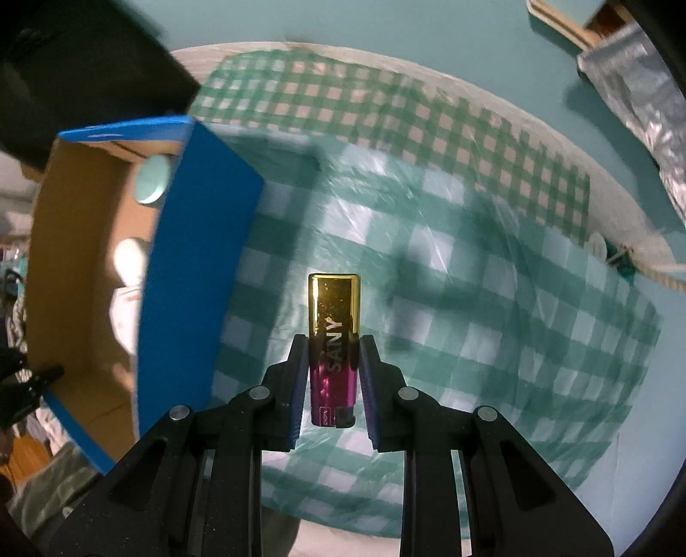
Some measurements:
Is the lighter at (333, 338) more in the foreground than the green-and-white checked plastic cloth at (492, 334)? Yes.
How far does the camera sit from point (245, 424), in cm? 6.0
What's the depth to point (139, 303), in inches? 4.2
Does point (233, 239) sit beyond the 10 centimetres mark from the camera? Yes.
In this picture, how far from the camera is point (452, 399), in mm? 196
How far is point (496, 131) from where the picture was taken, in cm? 47.8
